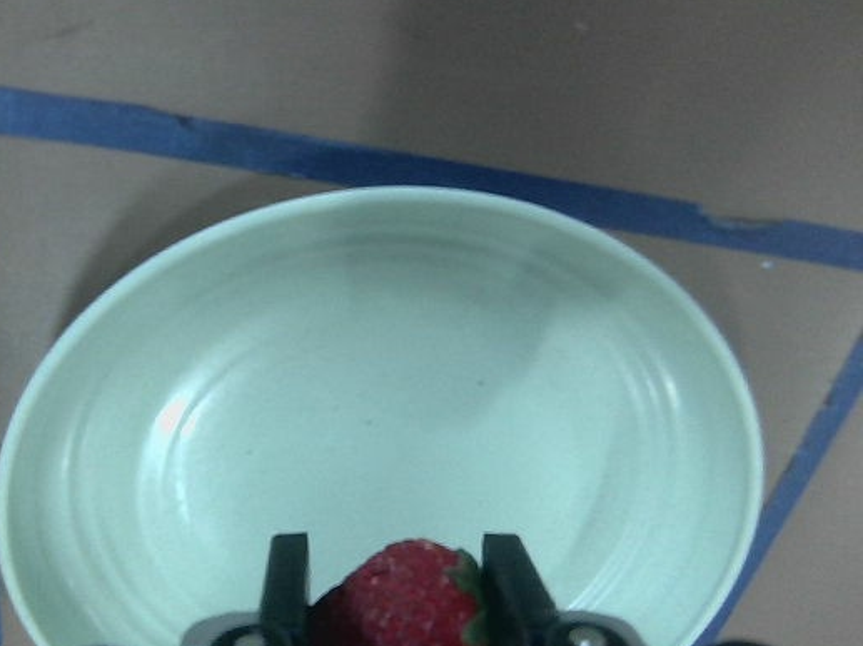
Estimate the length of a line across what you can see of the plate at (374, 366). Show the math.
True size ≈ 17.6 cm
Edge pixels: (7, 432), (755, 420)
Size in pixels = √((755 − 7)² + (432 − 420)²) = 748 px
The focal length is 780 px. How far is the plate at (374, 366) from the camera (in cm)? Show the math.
Distance = focal length × true size / size in pixels = 780 × 17.6 / 748 = 18.4 cm
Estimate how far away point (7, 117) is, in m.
0.168
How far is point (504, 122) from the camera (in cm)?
17.5
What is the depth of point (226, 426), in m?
0.201
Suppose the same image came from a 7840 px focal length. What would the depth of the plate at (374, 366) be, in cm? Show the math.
Distance = focal length × true size / size in pixels = 7840 × 17.6 / 748 = 184.5 cm
